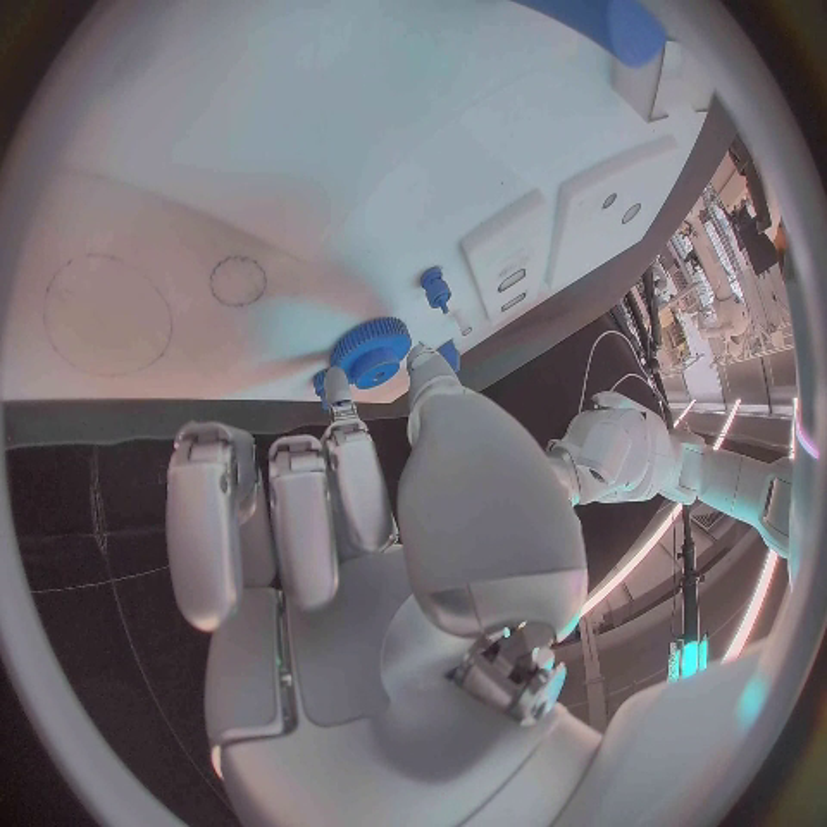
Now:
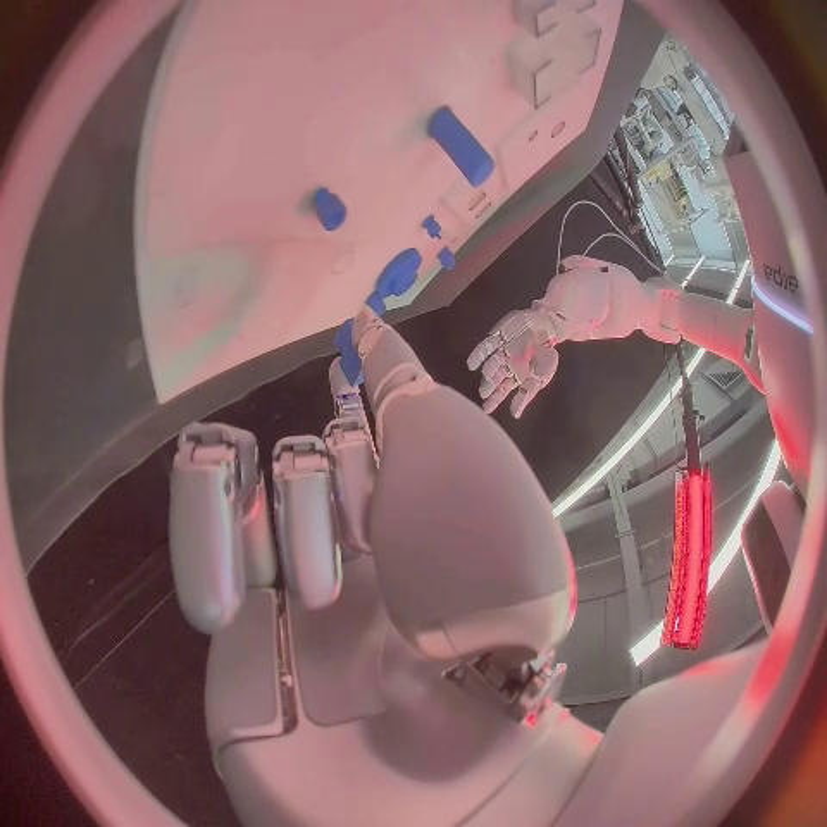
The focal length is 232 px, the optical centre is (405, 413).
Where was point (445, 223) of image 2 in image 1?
[458, 292]
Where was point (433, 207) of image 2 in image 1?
[446, 255]
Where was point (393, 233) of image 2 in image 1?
[364, 271]
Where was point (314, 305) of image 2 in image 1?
[208, 354]
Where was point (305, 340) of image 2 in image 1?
[213, 403]
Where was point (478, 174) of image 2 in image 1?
moved
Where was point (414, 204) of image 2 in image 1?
[409, 222]
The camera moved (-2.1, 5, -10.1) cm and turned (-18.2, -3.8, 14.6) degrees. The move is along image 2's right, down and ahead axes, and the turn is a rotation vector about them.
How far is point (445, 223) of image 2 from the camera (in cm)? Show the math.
Same point in image 1: (458, 292)
Lens distortion: too large to triangulate
Estimated depth ≈ 23.2 cm
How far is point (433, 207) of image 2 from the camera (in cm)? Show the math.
Same point in image 1: (446, 255)
Lens distortion: too large to triangulate
Estimated depth ≈ 18.7 cm
